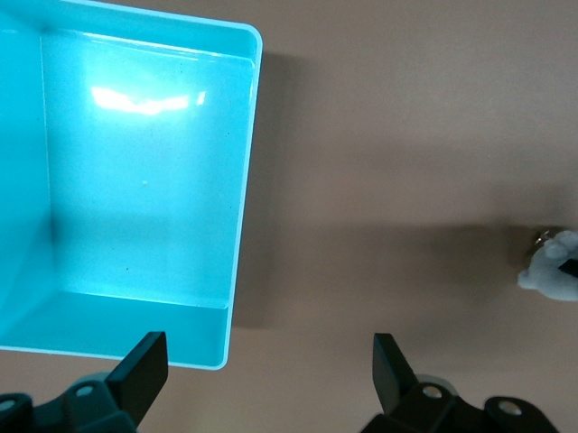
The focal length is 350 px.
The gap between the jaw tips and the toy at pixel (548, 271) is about 38.4 centimetres.
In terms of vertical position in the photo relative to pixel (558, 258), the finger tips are further down.
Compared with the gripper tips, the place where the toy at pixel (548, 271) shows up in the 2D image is higher.
